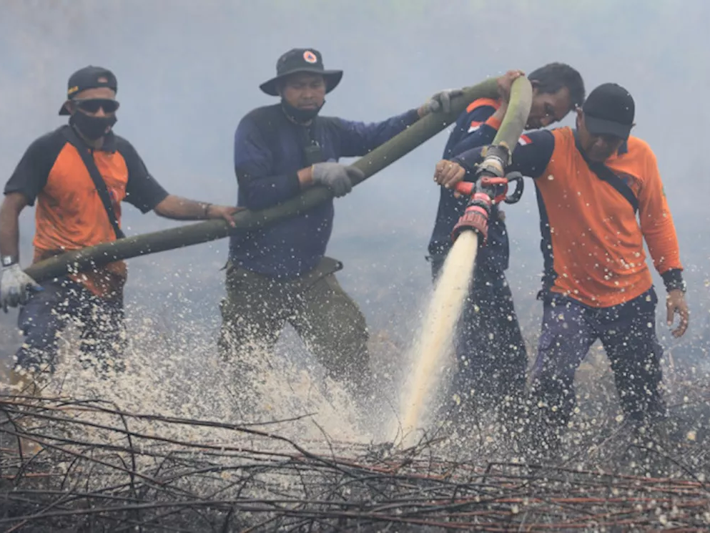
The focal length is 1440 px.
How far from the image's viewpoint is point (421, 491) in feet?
14.3

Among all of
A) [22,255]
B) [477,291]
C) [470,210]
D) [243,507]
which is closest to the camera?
[243,507]

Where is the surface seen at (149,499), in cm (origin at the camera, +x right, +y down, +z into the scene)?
(-70, 79, 485)

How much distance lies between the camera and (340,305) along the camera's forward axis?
9469mm

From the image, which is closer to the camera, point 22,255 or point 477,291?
point 477,291

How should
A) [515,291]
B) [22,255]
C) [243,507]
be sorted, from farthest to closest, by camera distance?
[515,291] → [22,255] → [243,507]

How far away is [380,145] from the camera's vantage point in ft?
33.0

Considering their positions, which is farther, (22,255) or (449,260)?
(22,255)

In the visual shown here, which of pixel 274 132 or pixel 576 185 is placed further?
pixel 274 132

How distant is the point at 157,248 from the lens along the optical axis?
32.0 ft

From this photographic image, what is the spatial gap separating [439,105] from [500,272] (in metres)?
1.63

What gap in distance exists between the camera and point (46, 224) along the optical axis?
9.12m

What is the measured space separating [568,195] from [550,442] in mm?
1402

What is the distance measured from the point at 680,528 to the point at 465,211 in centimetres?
362

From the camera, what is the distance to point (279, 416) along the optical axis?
858cm

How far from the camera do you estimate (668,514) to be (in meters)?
4.51

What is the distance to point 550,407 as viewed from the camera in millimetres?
7493

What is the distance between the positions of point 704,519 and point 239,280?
5.35 meters

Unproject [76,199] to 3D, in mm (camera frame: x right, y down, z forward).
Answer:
(-1734, -419, 8938)

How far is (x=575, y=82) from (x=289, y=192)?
77.5 inches

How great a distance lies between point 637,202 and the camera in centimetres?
812

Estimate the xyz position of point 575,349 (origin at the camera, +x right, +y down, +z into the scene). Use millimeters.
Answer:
(1167, 438, 7621)

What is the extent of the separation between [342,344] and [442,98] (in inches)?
74.1
